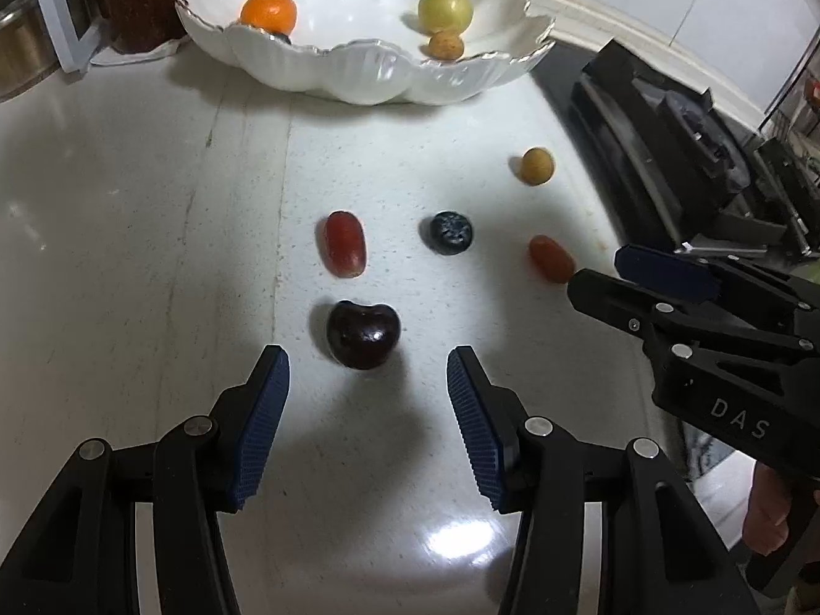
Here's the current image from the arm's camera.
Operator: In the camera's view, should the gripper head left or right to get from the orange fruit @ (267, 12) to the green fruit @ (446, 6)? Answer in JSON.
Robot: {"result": "right"}
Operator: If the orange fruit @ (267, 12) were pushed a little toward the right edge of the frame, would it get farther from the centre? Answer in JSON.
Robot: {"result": "no"}
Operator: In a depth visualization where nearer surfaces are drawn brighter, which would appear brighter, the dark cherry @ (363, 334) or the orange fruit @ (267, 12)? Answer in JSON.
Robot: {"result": "the dark cherry"}
